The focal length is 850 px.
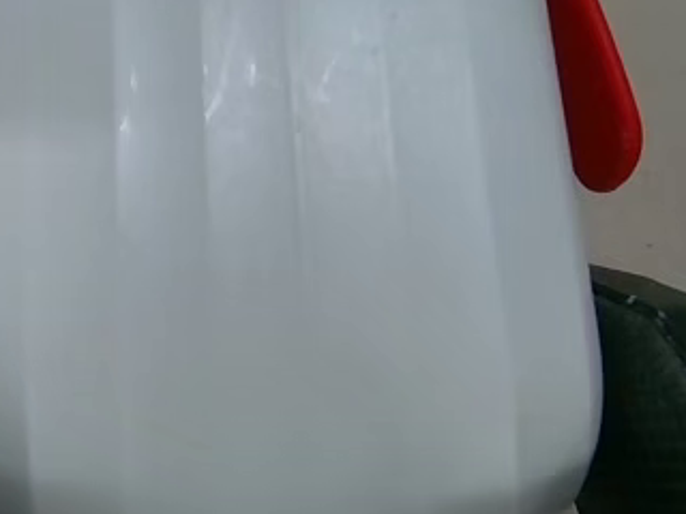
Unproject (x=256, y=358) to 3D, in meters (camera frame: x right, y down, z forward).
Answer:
(-0.007, 0.008, 0.069)

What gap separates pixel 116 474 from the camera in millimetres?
65

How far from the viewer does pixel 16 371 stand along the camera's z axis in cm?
6.7

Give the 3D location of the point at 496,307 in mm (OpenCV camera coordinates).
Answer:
(12, 4, 73)

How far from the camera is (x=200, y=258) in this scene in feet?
0.230

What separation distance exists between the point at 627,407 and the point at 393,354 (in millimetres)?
26

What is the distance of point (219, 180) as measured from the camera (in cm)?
7.2

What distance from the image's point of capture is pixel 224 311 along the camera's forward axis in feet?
0.227

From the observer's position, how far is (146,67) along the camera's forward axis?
0.074 m

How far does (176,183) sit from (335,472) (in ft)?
0.090

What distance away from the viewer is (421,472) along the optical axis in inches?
2.70

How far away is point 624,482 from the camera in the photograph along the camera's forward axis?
0.083 metres

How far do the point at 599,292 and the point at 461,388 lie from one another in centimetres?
2.5

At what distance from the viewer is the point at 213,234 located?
7.1 centimetres

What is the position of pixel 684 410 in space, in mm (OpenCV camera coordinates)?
(28, 13, 74)

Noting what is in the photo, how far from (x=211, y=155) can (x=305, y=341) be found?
0.71 inches

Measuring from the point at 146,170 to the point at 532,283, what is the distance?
0.034 metres

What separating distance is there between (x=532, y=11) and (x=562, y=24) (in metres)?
0.011
